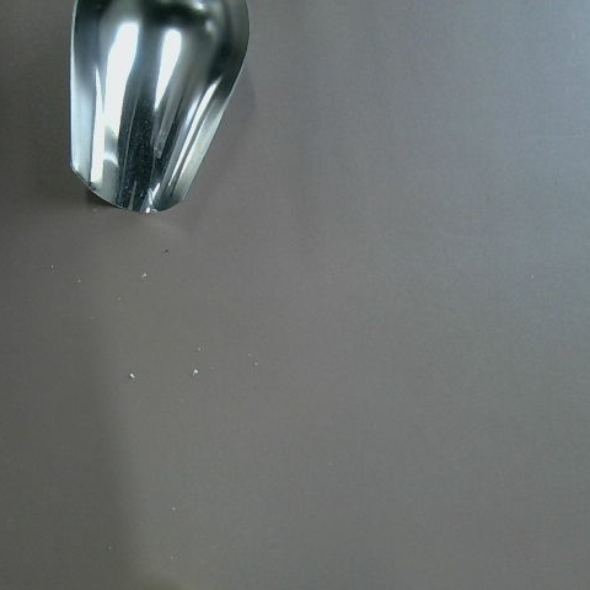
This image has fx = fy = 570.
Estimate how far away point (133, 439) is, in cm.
35.3
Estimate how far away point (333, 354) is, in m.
0.356
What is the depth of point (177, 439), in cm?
35.5
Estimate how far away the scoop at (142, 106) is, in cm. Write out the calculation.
Physical size: about 8.8 cm
Edge pixels: (69, 106), (226, 106)
Apparent size = 226 - 69 = 157 px
Distance from the camera = focal length * physical size / apparent size = 570 * 8.8 / 157 = 31.9 cm
